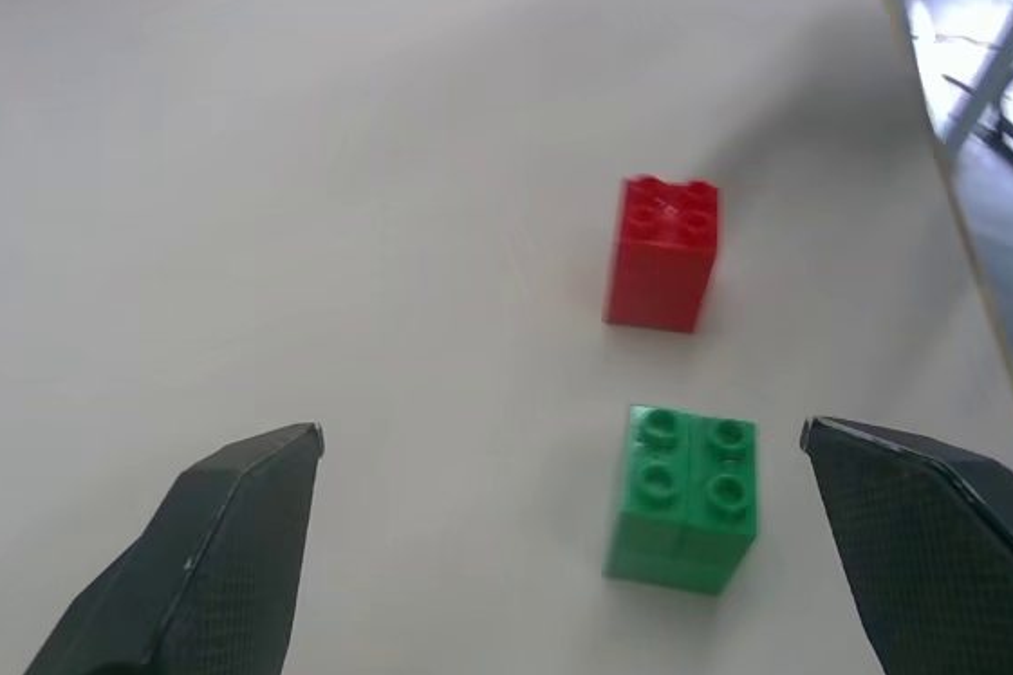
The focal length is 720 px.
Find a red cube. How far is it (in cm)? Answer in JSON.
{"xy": [665, 251], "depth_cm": 21.9}
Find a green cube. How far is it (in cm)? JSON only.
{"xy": [685, 499], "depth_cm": 16.7}
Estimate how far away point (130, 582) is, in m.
0.062
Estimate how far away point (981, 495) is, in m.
0.070
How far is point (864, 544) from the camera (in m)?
0.088
